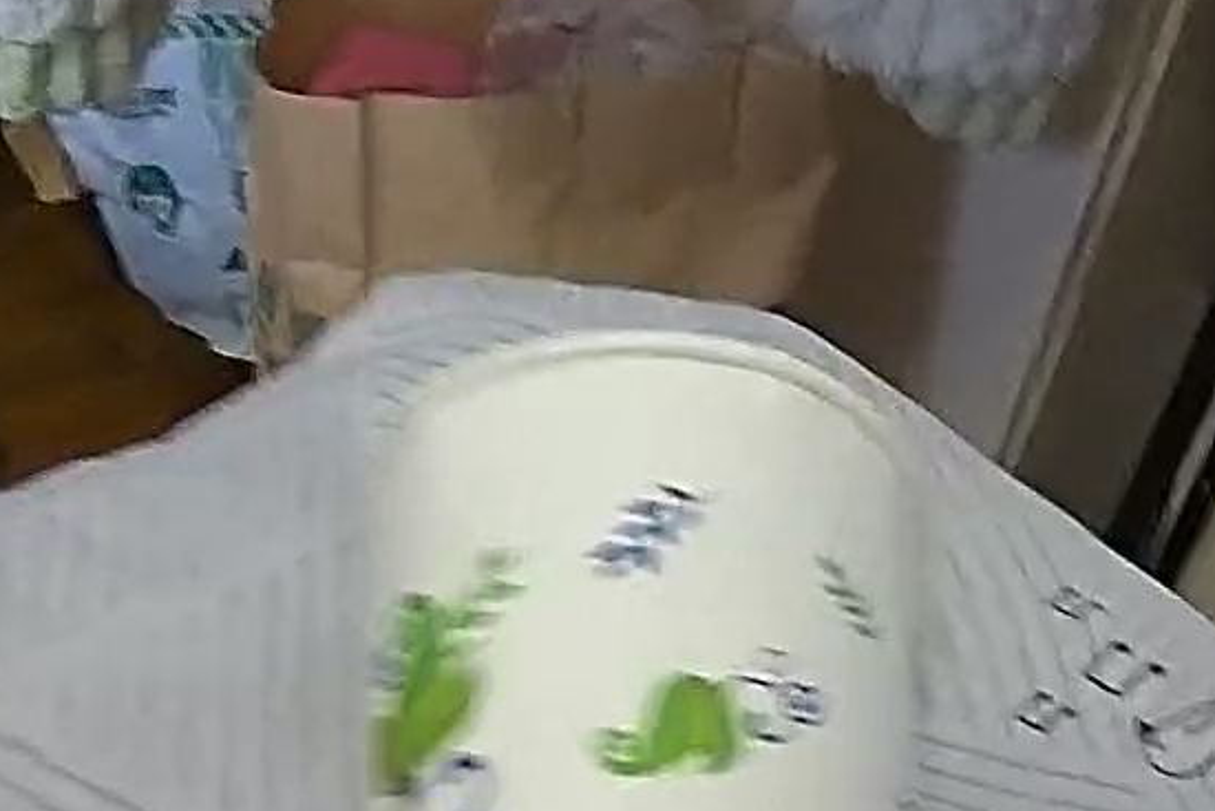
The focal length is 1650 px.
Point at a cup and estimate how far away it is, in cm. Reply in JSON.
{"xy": [648, 809], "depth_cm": 14.9}
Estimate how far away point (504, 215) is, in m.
0.830
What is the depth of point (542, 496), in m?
0.168
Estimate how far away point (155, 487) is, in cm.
24.3
